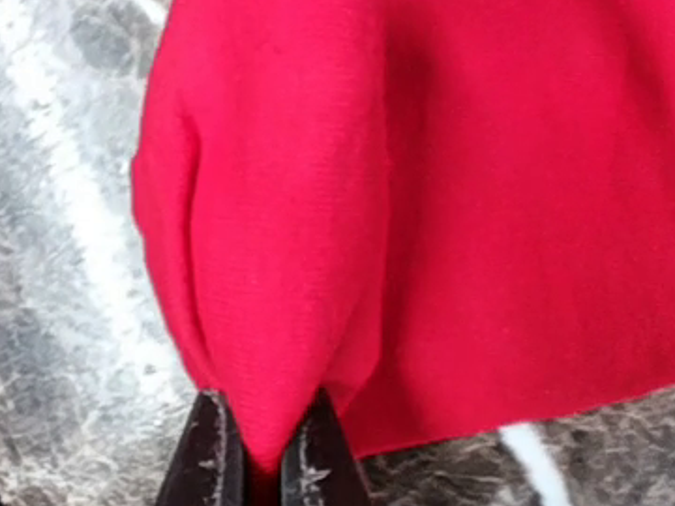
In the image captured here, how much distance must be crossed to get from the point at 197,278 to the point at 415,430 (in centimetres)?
5.2

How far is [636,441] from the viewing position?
0.374 ft

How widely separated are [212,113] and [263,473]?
0.143ft

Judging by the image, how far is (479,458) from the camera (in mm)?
113

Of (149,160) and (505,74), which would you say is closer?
(149,160)

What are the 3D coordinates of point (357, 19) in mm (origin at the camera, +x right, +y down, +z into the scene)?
(3, -27, 71)

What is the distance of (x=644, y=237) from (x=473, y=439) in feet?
0.157

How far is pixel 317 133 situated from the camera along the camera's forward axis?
7.1cm

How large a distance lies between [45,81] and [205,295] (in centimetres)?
6.3

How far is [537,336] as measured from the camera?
0.356 feet

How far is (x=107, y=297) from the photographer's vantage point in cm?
10.9

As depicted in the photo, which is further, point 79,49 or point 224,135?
point 79,49

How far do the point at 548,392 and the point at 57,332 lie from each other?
0.293 ft

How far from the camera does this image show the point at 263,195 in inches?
2.82

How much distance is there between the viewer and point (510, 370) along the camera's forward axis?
109 mm

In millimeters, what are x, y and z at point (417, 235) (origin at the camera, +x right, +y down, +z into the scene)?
(13, -3, 105)

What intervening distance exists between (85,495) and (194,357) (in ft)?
0.178

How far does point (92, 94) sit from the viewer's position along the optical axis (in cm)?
10.9

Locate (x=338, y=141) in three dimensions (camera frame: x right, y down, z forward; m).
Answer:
(0.000, -0.013, 0.072)

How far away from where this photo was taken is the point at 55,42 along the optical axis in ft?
0.355
